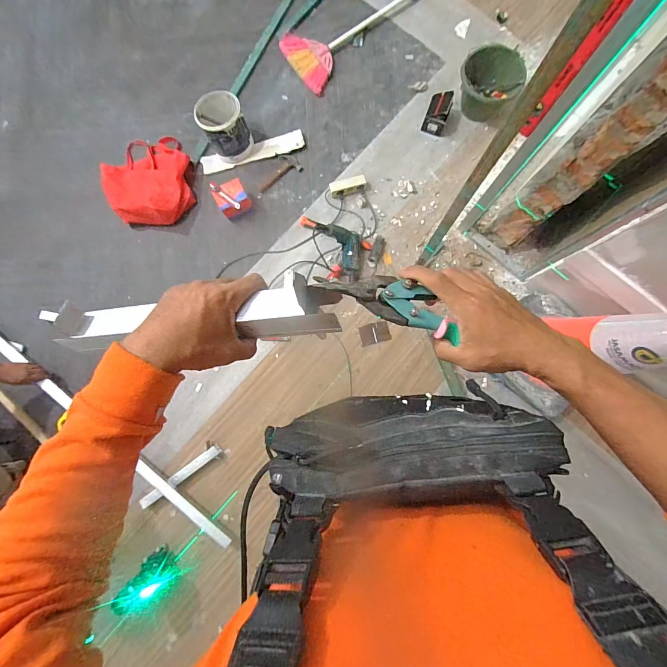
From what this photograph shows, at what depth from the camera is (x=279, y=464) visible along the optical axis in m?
0.272

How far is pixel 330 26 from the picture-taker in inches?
62.11

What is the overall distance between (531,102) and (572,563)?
67.8 cm

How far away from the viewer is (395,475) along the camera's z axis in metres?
0.270

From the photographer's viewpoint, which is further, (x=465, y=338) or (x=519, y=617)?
(x=465, y=338)

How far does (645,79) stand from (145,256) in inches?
69.15

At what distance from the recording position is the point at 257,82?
156.1cm

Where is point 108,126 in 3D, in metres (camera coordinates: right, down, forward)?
(-1.108, -1.019, 1.672)

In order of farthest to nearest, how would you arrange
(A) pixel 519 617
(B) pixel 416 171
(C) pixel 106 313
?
(B) pixel 416 171 → (C) pixel 106 313 → (A) pixel 519 617

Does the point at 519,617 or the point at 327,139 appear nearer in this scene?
the point at 519,617

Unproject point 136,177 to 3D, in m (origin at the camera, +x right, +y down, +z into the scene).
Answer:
(-0.869, -0.690, 1.504)

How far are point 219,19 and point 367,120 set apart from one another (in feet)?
2.936

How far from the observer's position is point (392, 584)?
0.703 feet

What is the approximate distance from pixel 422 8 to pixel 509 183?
0.888 metres

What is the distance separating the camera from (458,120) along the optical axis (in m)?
1.477

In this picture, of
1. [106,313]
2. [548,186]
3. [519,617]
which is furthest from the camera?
[548,186]

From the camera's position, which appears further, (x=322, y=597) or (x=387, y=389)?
(x=387, y=389)

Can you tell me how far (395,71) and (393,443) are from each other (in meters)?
1.804

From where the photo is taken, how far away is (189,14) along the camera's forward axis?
5.295ft

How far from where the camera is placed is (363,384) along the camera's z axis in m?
1.402

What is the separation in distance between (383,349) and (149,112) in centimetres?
161.4

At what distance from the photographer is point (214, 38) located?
1.619 metres

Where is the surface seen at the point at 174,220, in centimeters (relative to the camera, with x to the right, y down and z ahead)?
(-68.1, -48.3, 145.5)
